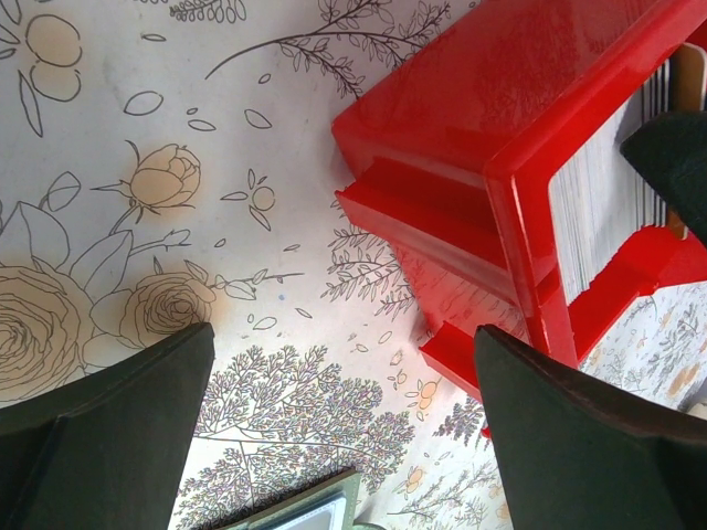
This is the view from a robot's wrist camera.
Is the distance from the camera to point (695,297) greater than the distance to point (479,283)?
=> Yes.
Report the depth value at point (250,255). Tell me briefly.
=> Measured from the camera, point (250,255) is 14.9cm away.
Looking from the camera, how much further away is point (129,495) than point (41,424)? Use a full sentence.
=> The camera's distance to point (129,495) is greater than its distance to point (41,424) by 2.3cm.
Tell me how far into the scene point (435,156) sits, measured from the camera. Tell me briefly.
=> The scene depth at point (435,156) is 10.6cm.
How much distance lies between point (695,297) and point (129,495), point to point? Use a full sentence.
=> A straight line from point (695,297) to point (129,495) would be 50.8cm long.
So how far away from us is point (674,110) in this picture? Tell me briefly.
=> In camera coordinates, point (674,110) has a depth of 10.7cm.
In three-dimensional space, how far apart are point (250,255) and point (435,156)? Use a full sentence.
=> The segment joining point (250,255) and point (435,156) has a length of 7.0cm.
